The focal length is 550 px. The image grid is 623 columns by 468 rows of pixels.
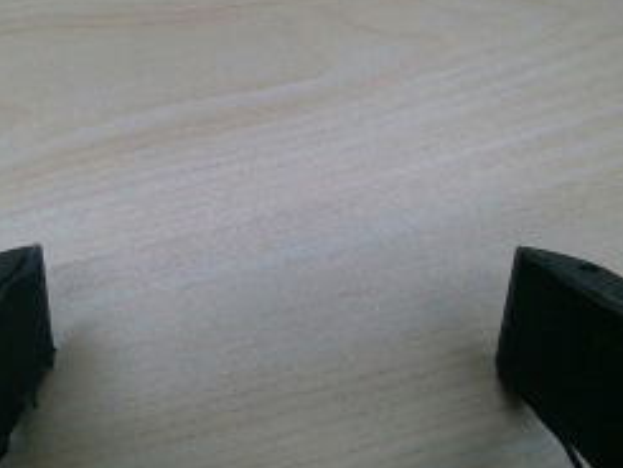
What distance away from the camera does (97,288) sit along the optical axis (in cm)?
10.4

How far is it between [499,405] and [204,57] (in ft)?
0.33

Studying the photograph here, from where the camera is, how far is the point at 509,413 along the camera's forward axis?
0.10 m

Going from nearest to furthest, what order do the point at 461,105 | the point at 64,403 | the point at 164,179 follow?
the point at 64,403, the point at 164,179, the point at 461,105

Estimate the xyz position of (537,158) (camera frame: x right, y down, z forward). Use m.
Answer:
(0.050, -0.017, 0.134)

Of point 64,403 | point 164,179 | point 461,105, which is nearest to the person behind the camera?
point 64,403

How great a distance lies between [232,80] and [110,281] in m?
0.06

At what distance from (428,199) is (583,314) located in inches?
2.07

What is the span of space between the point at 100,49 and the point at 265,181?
0.188ft

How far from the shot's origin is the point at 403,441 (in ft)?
0.33

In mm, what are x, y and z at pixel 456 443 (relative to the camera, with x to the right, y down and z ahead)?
(25, 37, 100)

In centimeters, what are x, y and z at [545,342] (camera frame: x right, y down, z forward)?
(3.2, 1.5, 8.2)

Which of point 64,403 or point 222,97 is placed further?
point 222,97

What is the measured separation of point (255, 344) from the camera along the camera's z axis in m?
0.10

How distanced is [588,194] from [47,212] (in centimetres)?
11.8

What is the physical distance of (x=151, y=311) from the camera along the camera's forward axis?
0.339 feet

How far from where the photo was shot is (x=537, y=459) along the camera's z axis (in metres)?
0.10

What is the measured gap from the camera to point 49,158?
0.383 feet

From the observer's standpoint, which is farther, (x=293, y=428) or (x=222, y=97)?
(x=222, y=97)

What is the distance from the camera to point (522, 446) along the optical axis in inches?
4.00

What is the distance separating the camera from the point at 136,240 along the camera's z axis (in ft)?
0.36

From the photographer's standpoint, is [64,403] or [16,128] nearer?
[64,403]
